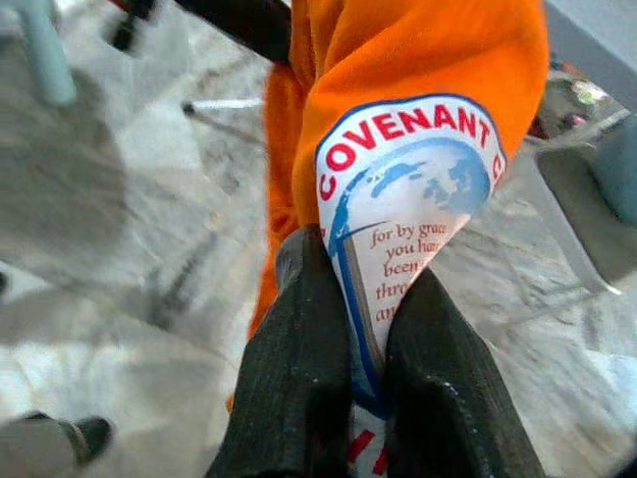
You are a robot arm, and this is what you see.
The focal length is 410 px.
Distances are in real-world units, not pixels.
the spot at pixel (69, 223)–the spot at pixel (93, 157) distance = 16.3 centimeters
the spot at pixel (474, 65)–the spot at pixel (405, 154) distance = 3.3 centimeters
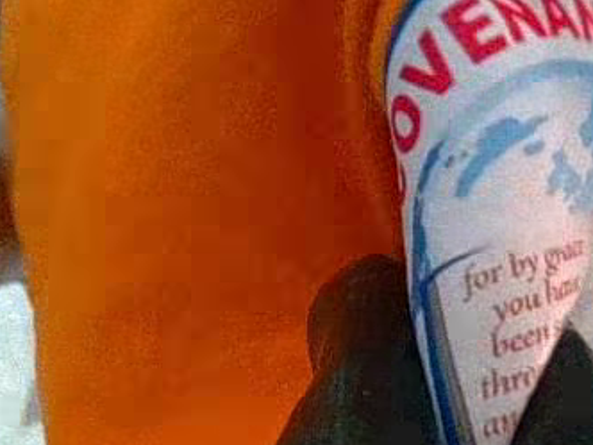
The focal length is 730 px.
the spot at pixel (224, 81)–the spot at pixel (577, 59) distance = 5.5 centimeters
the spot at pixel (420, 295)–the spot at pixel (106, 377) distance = 7.3 centimeters
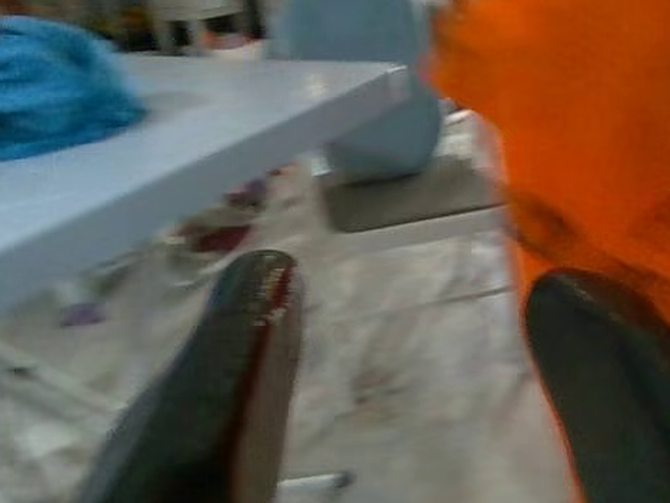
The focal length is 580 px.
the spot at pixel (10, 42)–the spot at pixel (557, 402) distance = 60.4 centimeters
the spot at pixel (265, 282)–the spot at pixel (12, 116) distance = 55.9 centimeters
